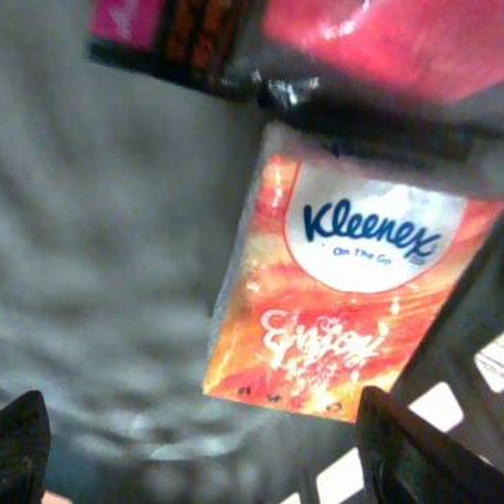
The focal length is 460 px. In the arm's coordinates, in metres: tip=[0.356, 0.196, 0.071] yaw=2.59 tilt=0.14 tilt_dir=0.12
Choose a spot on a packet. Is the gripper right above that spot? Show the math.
Packet: pixel (370, 217)
Spot straight below the gripper: (214, 336)
Error right in the picture ~ 0.032 m
Error up in the picture ~ 0.036 m
Picture right, in the arm's axes = (cos(yaw), sin(yaw)) = (cos(2.59), sin(2.59)) = (-0.852, 0.524)
Picture up, in the arm's axes = (-sin(yaw), cos(yaw)) = (-0.524, -0.852)
Move = error right * picture right + error up * picture up = 0.032 * (-0.852, 0.524) + 0.036 * (-0.524, -0.852) = (-0.046, -0.014) m
Target = tip + move = (0.356, 0.196) + (-0.046, -0.014) = (0.310, 0.182) m
Distance to move = sqrt((-0.046)**2 + (-0.014)**2) = 0.048 m
Lined up (within 0.02 m)? 0.048 >= 0.02, so no
